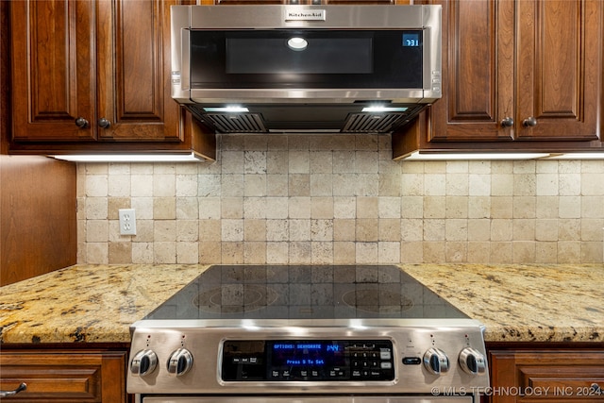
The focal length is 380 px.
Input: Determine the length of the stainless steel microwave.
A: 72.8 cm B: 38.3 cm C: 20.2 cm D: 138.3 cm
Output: A
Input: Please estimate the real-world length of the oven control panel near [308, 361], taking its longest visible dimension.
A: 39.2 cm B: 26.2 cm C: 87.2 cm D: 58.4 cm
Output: A
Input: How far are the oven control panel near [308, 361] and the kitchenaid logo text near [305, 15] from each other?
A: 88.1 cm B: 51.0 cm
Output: A
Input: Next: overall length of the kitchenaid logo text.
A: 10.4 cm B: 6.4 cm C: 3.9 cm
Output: A
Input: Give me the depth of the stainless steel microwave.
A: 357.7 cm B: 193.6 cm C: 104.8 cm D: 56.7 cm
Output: C
